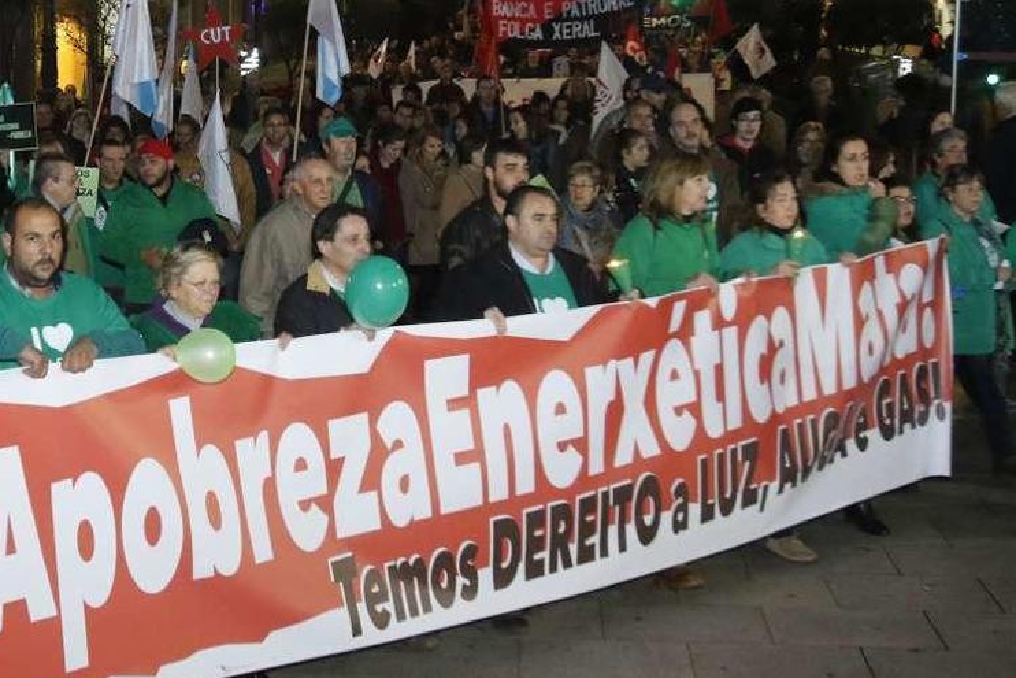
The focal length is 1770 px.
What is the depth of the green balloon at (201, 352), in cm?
529.7
